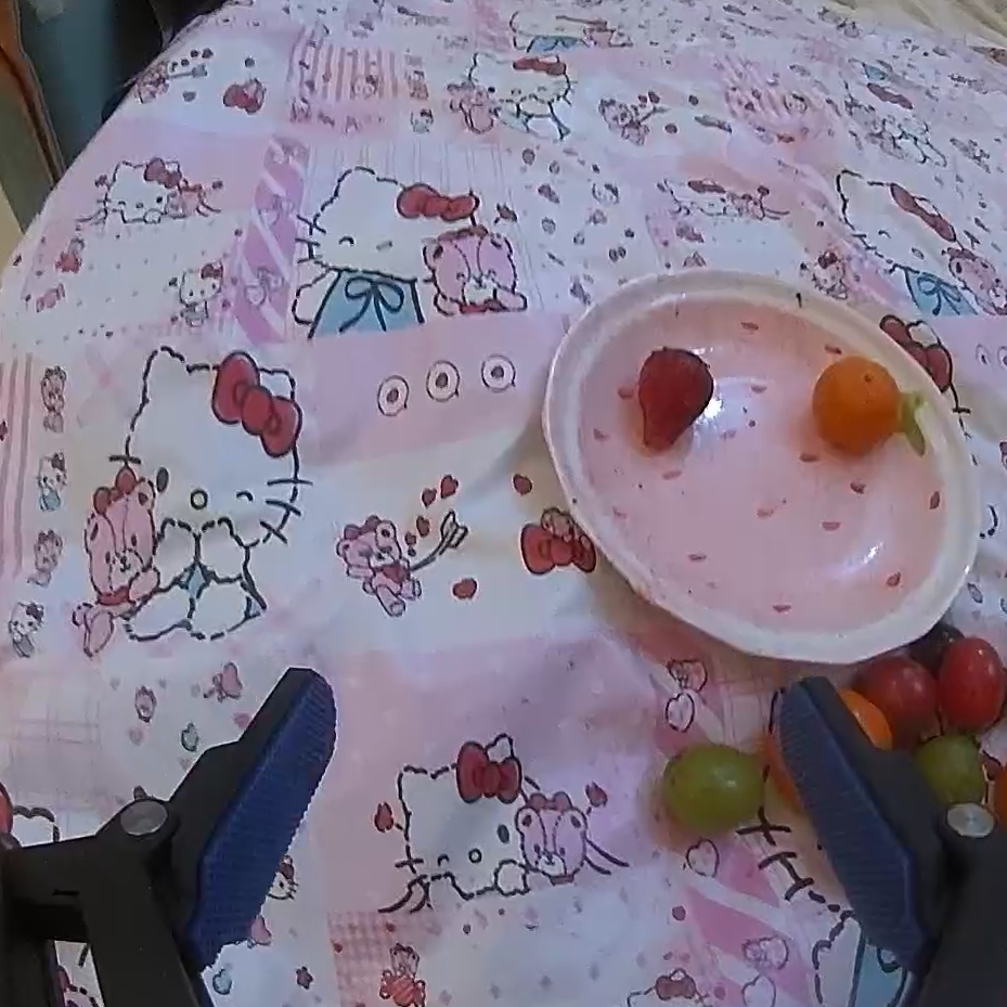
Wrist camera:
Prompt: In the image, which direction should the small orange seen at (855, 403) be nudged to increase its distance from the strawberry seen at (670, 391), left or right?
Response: right

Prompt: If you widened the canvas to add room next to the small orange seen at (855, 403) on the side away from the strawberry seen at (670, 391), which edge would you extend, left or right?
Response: right

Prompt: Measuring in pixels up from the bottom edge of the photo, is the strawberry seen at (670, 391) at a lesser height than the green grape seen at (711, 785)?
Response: no

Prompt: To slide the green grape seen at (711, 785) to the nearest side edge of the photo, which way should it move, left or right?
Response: right

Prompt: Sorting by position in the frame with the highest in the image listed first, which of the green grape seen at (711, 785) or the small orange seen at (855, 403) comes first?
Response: the small orange

